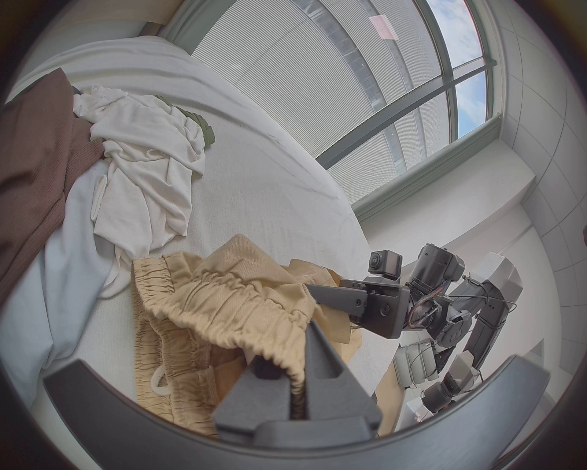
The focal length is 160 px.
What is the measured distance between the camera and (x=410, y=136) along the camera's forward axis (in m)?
1.177

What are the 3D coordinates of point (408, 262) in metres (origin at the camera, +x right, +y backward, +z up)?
(1.380, -1.625, -0.321)

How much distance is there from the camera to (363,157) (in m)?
1.365

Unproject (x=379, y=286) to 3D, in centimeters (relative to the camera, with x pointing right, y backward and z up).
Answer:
(9.2, -15.1, -5.5)

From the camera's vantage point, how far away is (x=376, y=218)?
1.953 meters

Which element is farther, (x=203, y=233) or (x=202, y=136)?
(x=202, y=136)

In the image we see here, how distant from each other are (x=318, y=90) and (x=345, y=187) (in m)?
1.006

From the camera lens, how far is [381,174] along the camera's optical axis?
1.553m

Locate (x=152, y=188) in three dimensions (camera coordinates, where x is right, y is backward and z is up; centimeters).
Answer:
(-15.6, -13.5, 5.1)

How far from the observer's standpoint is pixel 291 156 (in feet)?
2.306

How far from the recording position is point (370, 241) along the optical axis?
1941mm

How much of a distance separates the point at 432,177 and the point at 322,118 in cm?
156.1

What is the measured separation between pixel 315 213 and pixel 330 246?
13.2cm

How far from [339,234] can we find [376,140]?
1172 mm

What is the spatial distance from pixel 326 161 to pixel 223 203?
4.385 ft

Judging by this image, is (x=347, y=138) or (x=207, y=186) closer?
(x=207, y=186)

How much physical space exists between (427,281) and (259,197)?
0.341 meters

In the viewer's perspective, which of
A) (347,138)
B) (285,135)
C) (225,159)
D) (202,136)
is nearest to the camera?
(202,136)

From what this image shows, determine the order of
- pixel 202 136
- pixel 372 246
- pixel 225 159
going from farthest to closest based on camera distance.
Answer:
pixel 372 246 > pixel 225 159 > pixel 202 136

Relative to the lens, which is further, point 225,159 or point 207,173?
point 225,159

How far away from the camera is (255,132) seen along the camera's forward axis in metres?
0.517

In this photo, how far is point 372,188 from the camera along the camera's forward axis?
1.703 m

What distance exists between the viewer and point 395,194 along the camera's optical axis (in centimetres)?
167.3
